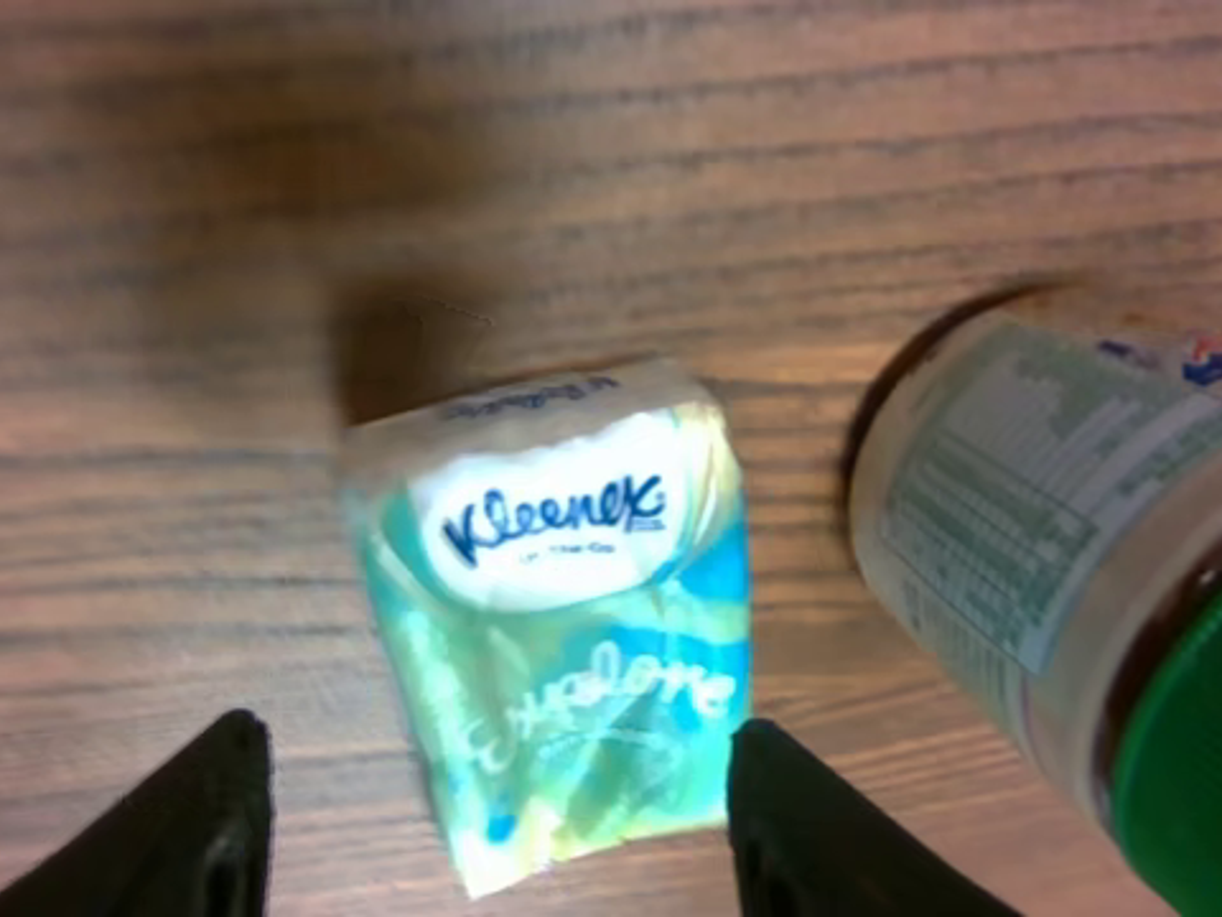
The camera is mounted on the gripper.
Looking at the teal packet at (543, 497), how wide is it? Use millimeters.
roughly 53 mm

Along the viewing direction, how far away is the teal packet at (543, 497)? Use millimeters.
roughly 107 mm

